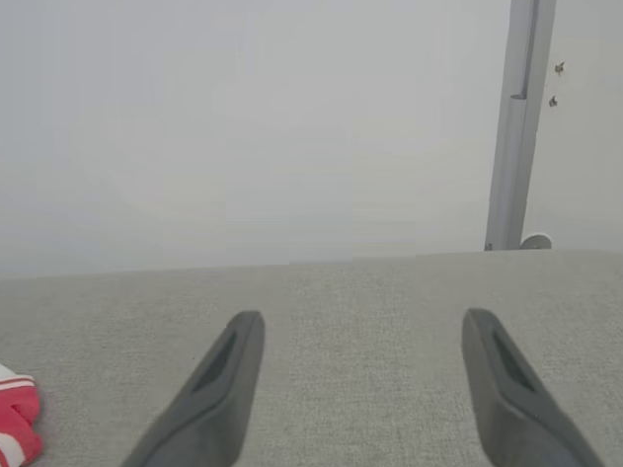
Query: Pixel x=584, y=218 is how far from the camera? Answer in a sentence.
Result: I'd say 69.0 centimetres.
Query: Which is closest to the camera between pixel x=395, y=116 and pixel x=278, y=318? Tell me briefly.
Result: pixel x=278, y=318
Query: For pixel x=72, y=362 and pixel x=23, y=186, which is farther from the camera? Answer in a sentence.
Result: Pixel x=23, y=186, it's more distant.
